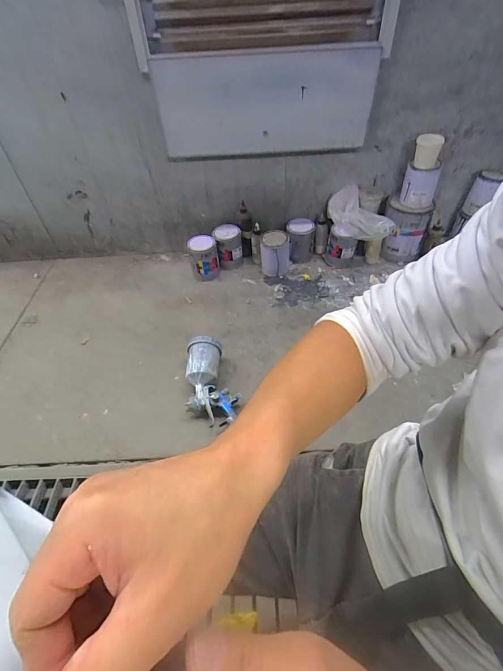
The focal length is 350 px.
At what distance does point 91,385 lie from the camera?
3.303ft

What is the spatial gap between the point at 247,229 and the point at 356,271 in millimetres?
443

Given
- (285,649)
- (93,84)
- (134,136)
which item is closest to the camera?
(285,649)

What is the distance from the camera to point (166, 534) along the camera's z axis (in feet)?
0.461

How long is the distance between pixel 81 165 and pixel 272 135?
67.8cm

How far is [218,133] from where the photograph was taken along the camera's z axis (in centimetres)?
110.4

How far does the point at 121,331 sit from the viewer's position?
110.5cm

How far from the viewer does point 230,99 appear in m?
1.034

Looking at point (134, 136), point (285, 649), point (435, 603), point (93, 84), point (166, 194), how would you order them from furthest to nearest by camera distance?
1. point (166, 194)
2. point (134, 136)
3. point (93, 84)
4. point (435, 603)
5. point (285, 649)

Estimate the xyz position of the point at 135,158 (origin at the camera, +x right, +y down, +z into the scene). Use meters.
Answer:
(-0.406, -0.621, 1.213)

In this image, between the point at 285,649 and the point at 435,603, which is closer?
the point at 285,649

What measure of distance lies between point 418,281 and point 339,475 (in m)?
0.297

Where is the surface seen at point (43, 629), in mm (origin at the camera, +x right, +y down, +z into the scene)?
(-79, 112, 132)

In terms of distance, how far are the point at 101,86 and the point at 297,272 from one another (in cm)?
85.5

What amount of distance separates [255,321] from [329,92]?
0.708 m

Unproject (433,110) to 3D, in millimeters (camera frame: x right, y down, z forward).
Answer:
(571, -705, 1085)

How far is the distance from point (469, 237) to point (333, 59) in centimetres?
98.6

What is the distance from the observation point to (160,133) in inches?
44.49

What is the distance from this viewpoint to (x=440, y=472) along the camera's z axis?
0.352 meters

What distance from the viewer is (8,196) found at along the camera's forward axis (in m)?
1.274

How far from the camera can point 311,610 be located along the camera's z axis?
41.2 centimetres

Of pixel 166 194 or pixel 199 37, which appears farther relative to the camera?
pixel 166 194

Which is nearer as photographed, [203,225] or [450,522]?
[450,522]
